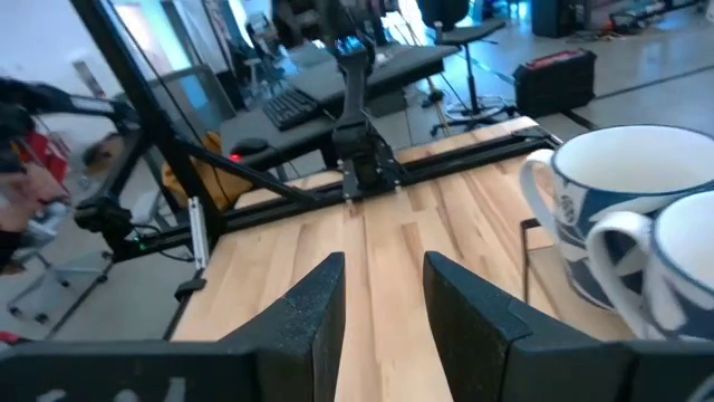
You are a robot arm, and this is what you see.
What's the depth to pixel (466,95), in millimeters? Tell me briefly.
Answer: Pixel (466,95) sits 3260 millimeters from the camera.
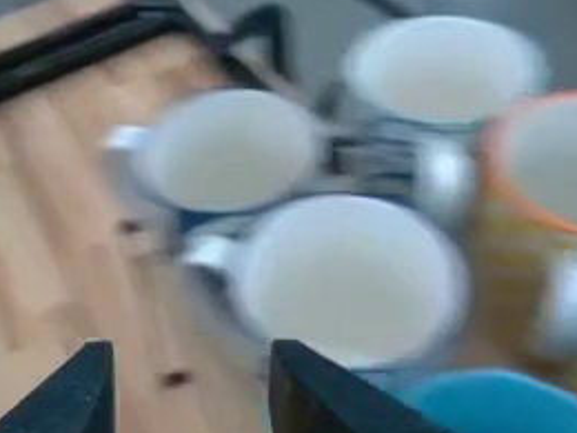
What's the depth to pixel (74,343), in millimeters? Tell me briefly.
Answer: Pixel (74,343) sits 555 millimeters from the camera.
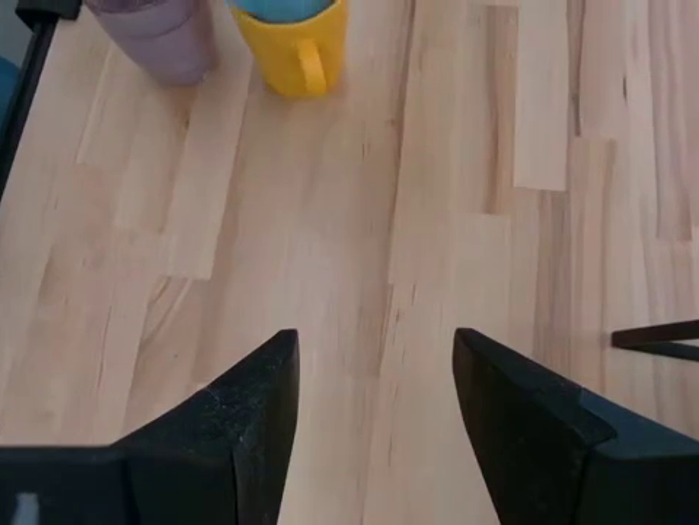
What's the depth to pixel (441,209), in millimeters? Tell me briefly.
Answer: Pixel (441,209) sits 382 millimeters from the camera.
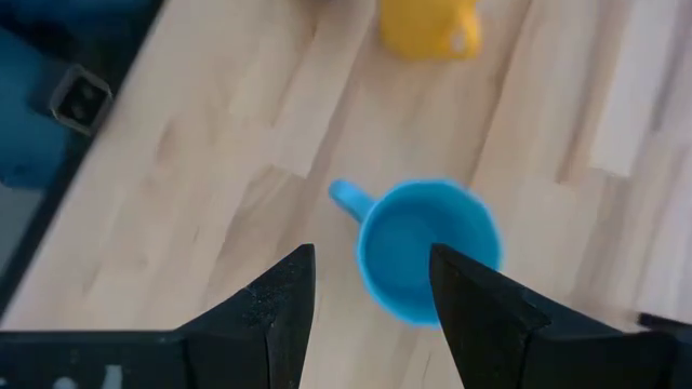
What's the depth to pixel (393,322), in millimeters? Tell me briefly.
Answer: Pixel (393,322) sits 295 millimeters from the camera.
